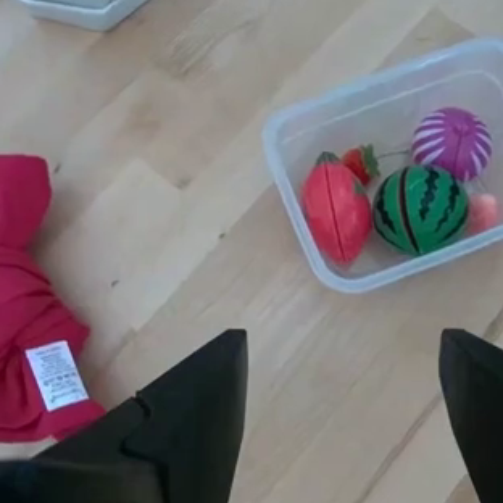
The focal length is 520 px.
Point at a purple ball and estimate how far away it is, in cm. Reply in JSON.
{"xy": [452, 147], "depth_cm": 35.4}
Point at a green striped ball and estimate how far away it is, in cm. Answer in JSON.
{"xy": [419, 212], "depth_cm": 32.6}
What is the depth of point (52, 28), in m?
0.419
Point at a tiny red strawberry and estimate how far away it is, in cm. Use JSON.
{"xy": [358, 158], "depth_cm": 37.3}
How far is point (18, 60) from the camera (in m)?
0.413
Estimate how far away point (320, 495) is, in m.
0.348
